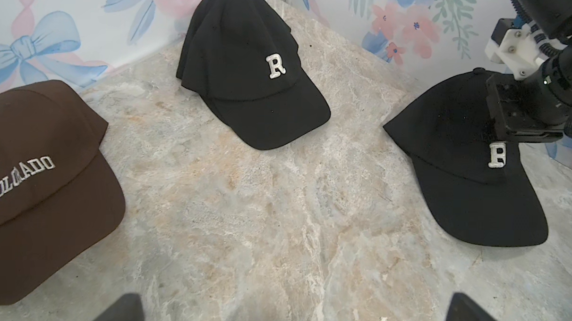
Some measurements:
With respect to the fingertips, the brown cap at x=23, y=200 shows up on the left side of the frame.
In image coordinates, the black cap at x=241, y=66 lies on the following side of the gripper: left.
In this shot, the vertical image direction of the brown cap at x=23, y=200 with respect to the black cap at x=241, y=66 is down.
